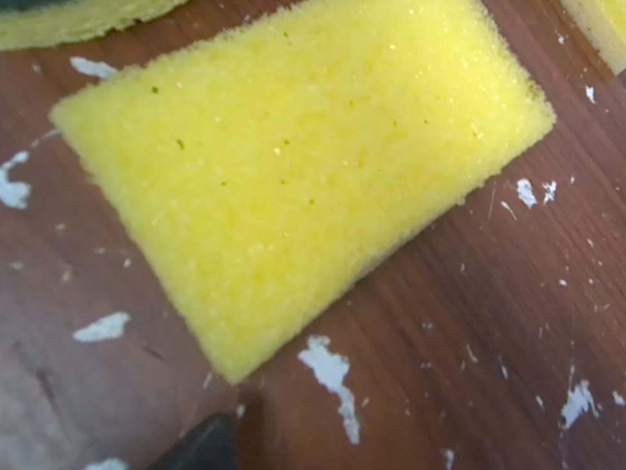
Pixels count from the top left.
Please estimate how far the yellow sponge seen at <299, 153> lies from the surface at <411, 3>. [m] A rough figure will do.
Answer:
Around 0.06 m.
Let me know the depth of the surface at <385, 52>. [m] A rough figure will do.
Answer:
Around 0.12 m.
What's the z-distance of the yellow sponge seen at <299, 153> from the camera (m)? A rough figure will do.
Answer:
Around 0.11 m.
Estimate depth: the surface at <481, 439>. [m] A rough figure will do.
Answer:
Around 0.12 m.
What is the Euclidean distance between the surface at <554, 7> and the surface at <388, 187> (m)? A rough figure will do.
Answer:
Around 0.11 m.
What depth would a depth sensor at the camera report for the surface at <554, 7> (m)? A rough figure will do.
Answer:
Around 0.15 m.
